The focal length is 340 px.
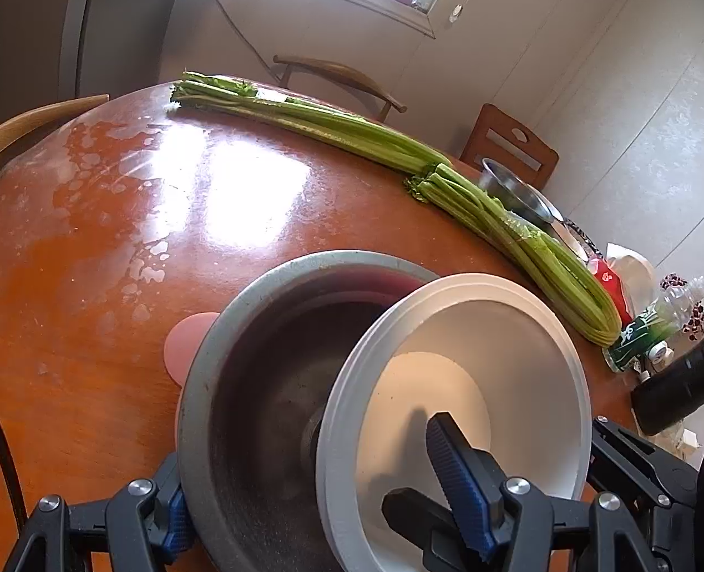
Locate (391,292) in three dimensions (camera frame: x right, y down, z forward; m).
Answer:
(0.015, 0.002, 0.125)

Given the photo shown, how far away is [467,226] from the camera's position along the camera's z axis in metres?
0.47

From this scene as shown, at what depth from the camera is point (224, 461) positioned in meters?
0.08

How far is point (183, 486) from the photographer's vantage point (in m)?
0.07

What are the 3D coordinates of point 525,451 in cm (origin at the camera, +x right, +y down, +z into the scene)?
(7.5, 6.7, 11.8)

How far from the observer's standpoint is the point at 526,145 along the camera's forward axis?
114.5 cm

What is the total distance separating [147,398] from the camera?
0.507 feet

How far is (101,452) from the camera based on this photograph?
0.12m

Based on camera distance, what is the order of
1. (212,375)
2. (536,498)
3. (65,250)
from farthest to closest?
1. (65,250)
2. (212,375)
3. (536,498)

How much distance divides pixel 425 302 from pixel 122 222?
0.24 meters

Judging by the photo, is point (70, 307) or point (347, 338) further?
point (70, 307)

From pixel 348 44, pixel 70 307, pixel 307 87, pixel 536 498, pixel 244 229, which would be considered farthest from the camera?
pixel 307 87

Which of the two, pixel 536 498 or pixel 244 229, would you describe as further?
pixel 244 229

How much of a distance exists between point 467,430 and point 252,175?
0.30 metres

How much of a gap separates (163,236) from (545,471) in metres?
0.28

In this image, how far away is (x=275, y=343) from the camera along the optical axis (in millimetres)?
105

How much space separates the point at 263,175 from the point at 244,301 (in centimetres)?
27.5

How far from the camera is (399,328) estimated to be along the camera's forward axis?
8.5cm

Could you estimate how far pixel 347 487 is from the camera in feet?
0.22

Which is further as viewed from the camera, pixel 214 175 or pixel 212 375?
pixel 214 175

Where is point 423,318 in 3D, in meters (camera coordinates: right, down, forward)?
(0.019, 0.008, 0.089)

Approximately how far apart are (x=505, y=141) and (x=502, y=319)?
4.381 feet

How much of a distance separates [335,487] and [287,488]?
4.4 centimetres
